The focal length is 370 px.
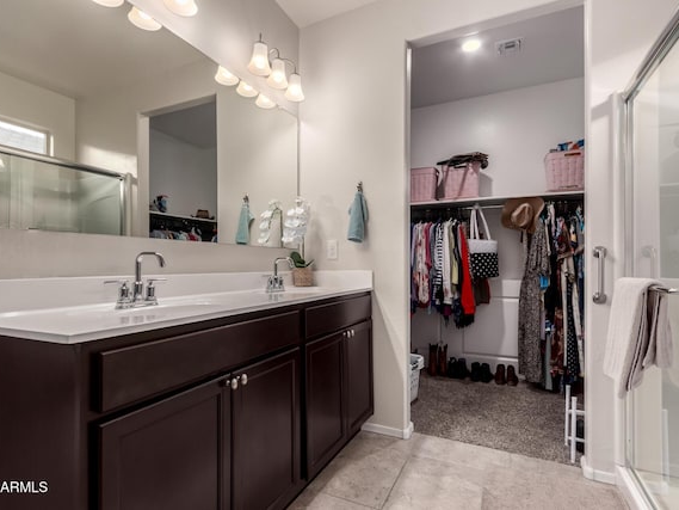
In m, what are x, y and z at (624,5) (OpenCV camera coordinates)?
(1.35, -1.18, 1.72)

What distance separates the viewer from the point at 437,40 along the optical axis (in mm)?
2187

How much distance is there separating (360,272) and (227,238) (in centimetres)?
82

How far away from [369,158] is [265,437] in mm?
1646

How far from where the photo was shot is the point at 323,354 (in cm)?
174

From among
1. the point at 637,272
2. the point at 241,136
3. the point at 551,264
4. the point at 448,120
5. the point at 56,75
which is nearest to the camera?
the point at 56,75

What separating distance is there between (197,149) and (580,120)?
309cm

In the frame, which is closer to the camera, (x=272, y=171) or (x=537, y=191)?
(x=272, y=171)

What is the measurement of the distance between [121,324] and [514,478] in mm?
1850

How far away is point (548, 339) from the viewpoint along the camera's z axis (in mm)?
2930

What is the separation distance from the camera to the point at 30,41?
4.04ft

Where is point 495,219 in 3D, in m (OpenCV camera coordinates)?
(1.43, -0.33, 3.34)

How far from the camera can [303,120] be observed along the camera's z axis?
2.53 meters

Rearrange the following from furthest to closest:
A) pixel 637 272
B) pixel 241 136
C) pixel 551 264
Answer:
pixel 551 264, pixel 241 136, pixel 637 272

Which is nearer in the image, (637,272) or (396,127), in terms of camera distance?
(637,272)

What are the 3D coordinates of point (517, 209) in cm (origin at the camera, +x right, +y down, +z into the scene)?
(146, -37, 299)

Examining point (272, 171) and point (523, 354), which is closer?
point (272, 171)

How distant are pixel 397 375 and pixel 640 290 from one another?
1.32 meters

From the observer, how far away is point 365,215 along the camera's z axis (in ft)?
7.45

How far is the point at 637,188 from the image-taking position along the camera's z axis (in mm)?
1645

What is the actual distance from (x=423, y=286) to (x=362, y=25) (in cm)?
194

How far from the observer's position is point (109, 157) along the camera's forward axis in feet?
4.69

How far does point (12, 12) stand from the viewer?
119cm
